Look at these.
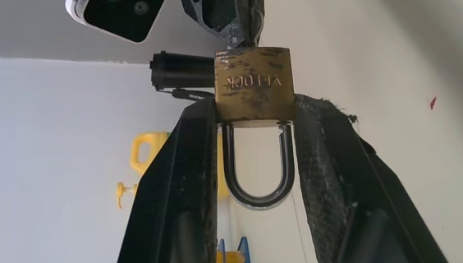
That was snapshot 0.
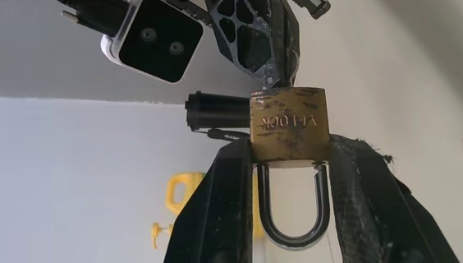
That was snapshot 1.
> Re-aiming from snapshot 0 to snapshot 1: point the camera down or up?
up
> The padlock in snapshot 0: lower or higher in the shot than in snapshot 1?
higher
